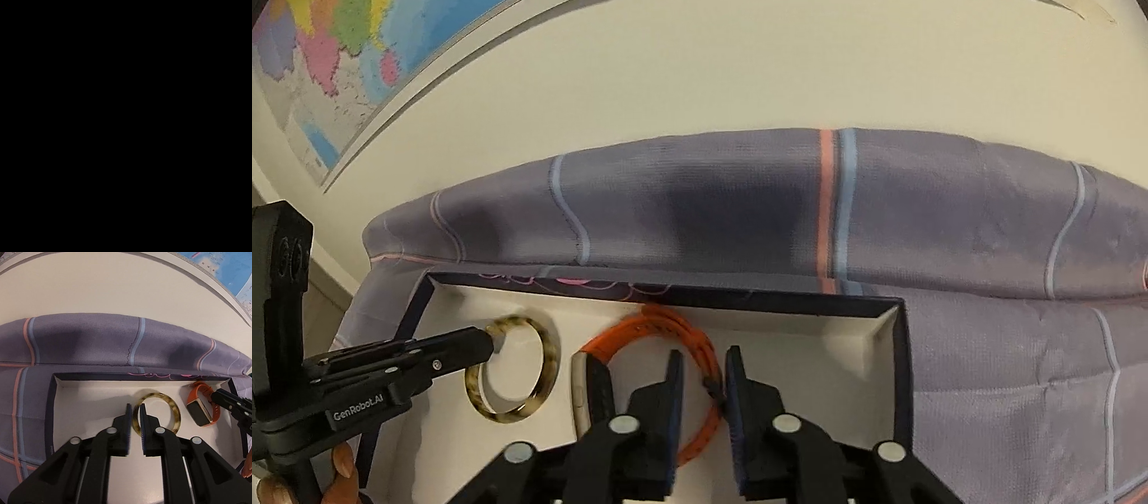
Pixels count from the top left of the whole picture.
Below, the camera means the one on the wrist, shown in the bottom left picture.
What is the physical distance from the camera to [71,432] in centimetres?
10.6

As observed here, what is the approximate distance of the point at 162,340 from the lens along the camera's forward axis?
17.6cm

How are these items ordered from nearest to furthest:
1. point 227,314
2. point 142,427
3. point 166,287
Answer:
point 142,427, point 166,287, point 227,314

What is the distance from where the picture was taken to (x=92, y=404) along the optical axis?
124 mm

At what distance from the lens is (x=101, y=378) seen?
0.406ft

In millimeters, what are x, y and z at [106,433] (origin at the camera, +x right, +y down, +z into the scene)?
(-14, 37, 73)

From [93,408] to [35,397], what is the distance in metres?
0.076

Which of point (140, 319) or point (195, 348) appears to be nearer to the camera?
point (140, 319)

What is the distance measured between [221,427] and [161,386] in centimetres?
14.5

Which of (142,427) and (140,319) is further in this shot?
(140,319)

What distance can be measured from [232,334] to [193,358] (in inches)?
5.66

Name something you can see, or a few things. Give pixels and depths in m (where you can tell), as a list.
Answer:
- shallow dark-rimmed box (50,407): 0.094 m
- purple plaid cloth (95,343): 0.161 m
- orange-strapped watch (199,412): 0.134 m
- tortoiseshell bangle (170,405)

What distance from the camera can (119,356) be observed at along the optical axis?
19.0cm

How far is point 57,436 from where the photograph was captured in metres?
0.093

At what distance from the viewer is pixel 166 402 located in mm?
145

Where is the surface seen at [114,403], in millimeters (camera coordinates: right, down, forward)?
(-13, 28, 131)

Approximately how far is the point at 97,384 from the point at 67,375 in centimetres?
3.5

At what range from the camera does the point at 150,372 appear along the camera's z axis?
131 mm
